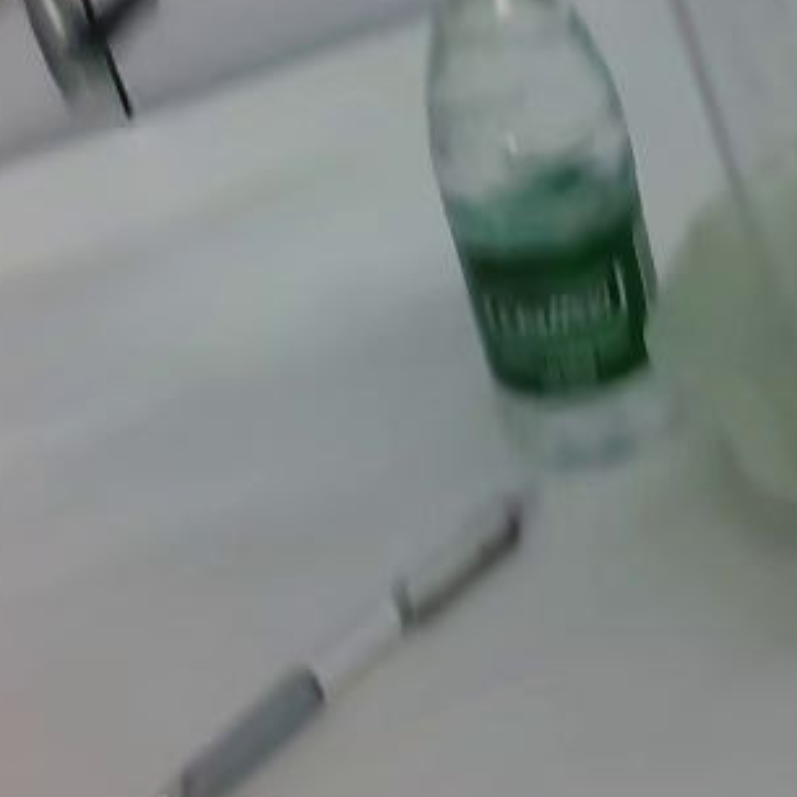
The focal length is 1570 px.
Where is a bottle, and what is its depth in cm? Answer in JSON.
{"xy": [535, 167], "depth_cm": 45.0}
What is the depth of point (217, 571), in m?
0.491
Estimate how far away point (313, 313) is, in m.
0.623
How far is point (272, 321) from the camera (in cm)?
62.3
